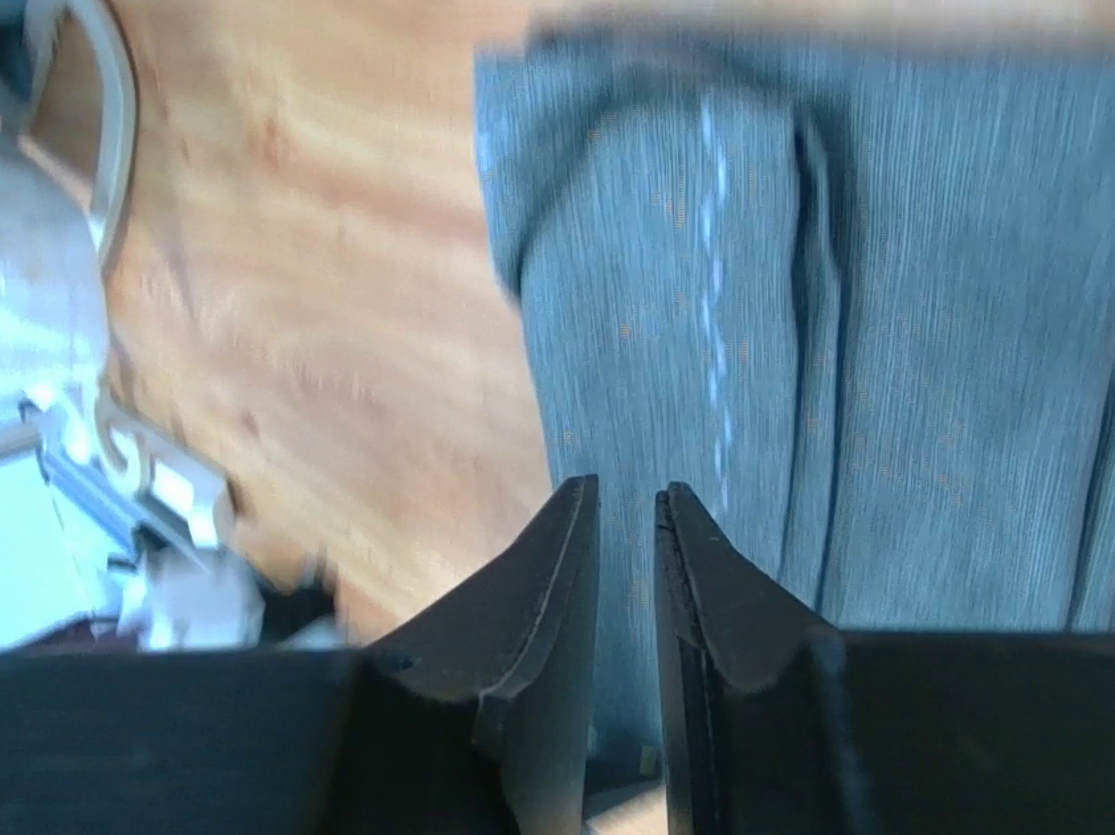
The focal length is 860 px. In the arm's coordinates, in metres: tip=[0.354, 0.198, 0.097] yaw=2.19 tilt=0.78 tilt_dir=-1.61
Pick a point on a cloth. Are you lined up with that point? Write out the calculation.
Cloth: pixel (857, 250)
Going straight down, the gripper lands at: (831, 354)
Error right in the image ~ 0.002 m
Error up in the image ~ 0.025 m
Image right, in the arm's axes = (cos(yaw), sin(yaw)) = (cos(2.19), sin(2.19)) = (-0.580, 0.814)
Image up, in the arm's axes = (-sin(yaw), cos(yaw)) = (-0.814, -0.580)
Move = error right * image right + error up * image up = 0.002 * (-0.580, 0.814) + 0.025 * (-0.814, -0.580) = (-0.022, -0.013) m
Goal = tip + move = (0.354, 0.198) + (-0.022, -0.013) = (0.332, 0.185) m
Distance to move = sqrt((-0.022)**2 + (-0.013)**2) = 0.026 m
Lined up (within 0.02 m)? 0.026 >= 0.02, so no
